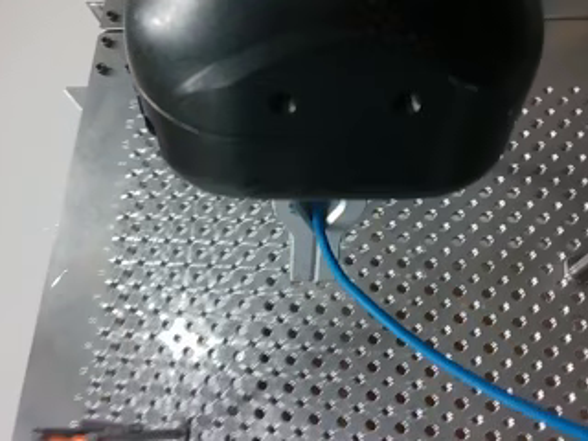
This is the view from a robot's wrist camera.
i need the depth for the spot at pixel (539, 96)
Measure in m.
0.462 m.

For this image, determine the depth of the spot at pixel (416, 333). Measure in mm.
407 mm.

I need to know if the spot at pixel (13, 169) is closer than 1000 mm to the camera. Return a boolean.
True

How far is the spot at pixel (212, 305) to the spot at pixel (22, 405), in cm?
16.7 cm.

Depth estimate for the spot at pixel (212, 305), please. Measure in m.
0.431 m.

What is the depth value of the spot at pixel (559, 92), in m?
0.461 m.

